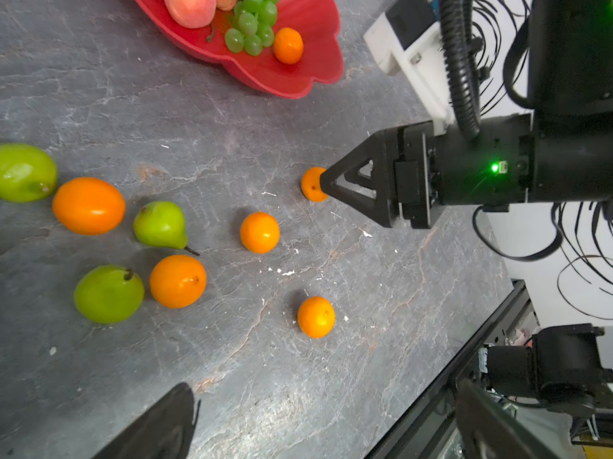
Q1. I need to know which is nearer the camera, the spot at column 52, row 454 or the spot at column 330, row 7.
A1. spot at column 52, row 454

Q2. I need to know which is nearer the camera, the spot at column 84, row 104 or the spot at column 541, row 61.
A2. spot at column 541, row 61

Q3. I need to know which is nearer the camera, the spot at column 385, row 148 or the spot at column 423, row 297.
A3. spot at column 385, row 148

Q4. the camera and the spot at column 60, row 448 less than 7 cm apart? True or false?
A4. False.

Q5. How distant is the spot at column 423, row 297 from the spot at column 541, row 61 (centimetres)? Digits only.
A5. 29.8

